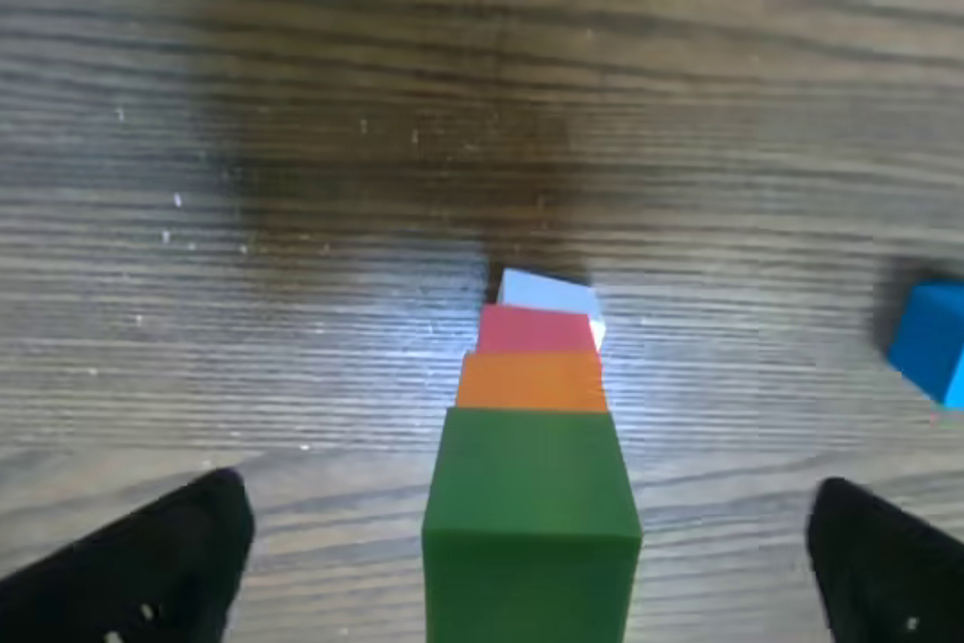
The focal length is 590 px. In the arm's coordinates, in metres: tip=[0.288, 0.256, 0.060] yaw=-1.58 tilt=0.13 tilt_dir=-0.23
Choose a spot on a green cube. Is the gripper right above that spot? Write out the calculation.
Green cube: pixel (532, 526)
Spot straight below the gripper: (529, 507)
Offset right in the image: about 0.000 m
Offset up in the image: about 0.017 m (measured parallel to the ground, though from here the point appears below the landing spot)
Image right, in the arm's axes = (cos(yaw), sin(yaw)) = (cos(-1.58), sin(-1.58)) = (-0.009, -1.000)
Image up, in the arm's axes = (-sin(yaw), cos(yaw)) = (1.000, -0.009)
Move = offset right * image right + offset up * image up = 0.000 * (-0.009, -1.000) + 0.017 * (1.000, -0.009) = (0.017, 0.000) m
Target = tip + move = (0.288, 0.256) + (0.017, 0.000) = (0.305, 0.256) m
Distance to move = sqrt(0.017^2 + 0.000^2) = 0.017 m
Lined up (within 0.02 m)? 0.017 < 0.02, so yes
